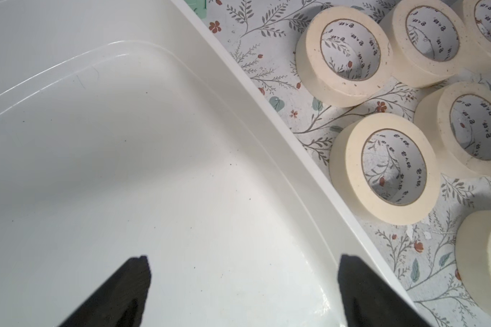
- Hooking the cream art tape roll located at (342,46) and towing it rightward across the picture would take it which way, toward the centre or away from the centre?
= away from the centre
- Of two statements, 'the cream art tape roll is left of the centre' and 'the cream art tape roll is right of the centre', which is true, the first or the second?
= the second
